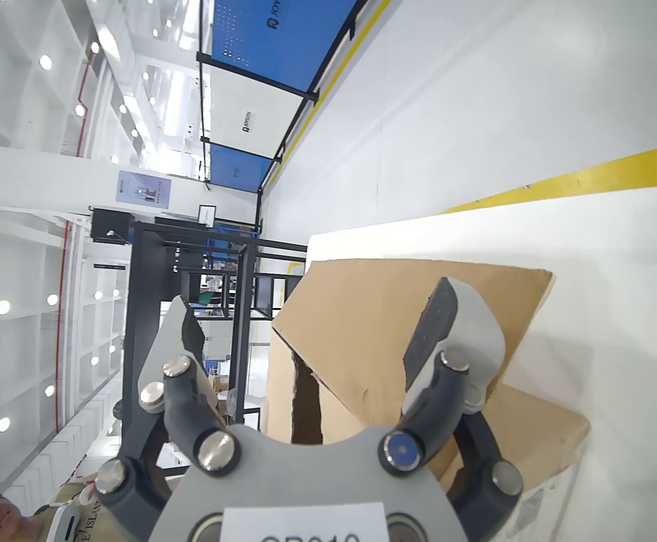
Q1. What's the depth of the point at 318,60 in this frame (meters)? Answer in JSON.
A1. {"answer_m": 2.059}

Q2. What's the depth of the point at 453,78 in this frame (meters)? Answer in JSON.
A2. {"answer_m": 1.031}

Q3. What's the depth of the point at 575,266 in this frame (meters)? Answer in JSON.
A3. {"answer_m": 0.171}

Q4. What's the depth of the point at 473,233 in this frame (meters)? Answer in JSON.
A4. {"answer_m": 0.252}

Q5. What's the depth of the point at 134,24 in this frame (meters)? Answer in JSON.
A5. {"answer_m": 3.296}

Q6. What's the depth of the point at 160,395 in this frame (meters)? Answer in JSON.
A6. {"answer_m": 0.077}

